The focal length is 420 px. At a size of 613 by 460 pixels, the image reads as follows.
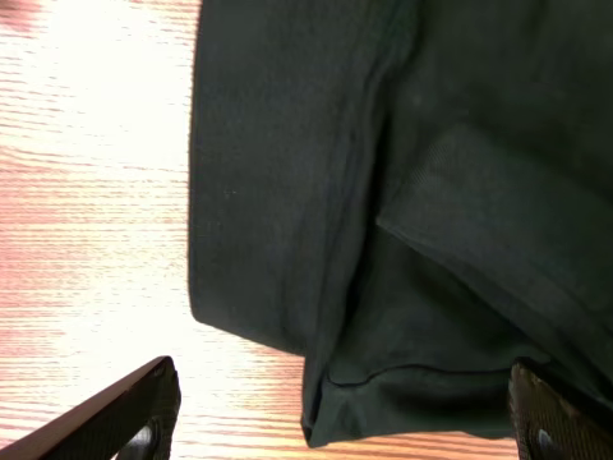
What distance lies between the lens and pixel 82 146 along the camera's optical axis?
0.18 metres

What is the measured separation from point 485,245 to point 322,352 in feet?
0.28

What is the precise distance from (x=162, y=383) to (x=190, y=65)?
12.0cm

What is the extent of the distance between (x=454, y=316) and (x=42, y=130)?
188mm

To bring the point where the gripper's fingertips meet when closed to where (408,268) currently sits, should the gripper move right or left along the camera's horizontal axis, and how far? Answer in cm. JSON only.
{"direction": "right", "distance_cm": 3.6}

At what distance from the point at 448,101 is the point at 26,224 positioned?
0.604 ft

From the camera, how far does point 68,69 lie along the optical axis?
16.7 cm

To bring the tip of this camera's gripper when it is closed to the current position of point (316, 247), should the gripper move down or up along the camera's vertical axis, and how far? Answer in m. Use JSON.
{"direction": "up", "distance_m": 0.027}

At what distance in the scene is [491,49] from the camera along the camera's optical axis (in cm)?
15.0

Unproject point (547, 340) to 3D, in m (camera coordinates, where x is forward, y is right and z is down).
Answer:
(0.179, 0.110, 0.051)

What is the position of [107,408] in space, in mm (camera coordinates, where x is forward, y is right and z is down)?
(72, -33, 30)

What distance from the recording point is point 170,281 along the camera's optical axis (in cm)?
19.2

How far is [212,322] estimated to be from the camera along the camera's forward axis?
196mm

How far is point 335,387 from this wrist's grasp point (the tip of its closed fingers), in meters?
0.11

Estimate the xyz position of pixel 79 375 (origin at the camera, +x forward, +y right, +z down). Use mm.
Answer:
(212, -109, 71)

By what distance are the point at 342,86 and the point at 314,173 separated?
36 millimetres

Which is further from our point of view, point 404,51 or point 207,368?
point 207,368

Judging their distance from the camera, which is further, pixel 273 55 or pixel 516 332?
pixel 516 332

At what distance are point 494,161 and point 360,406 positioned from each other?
0.13 metres

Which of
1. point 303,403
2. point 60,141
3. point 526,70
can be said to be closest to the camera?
point 526,70

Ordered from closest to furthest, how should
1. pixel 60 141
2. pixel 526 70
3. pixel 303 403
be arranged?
1. pixel 526 70
2. pixel 60 141
3. pixel 303 403

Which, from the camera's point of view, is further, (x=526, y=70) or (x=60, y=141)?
(x=60, y=141)

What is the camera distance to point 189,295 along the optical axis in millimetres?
191

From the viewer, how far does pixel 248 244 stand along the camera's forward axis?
181mm

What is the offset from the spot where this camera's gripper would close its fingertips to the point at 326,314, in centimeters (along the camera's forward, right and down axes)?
(9.0, 0.1, 0.4)

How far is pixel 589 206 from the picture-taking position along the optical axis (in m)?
0.16

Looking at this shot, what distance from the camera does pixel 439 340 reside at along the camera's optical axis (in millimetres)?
184
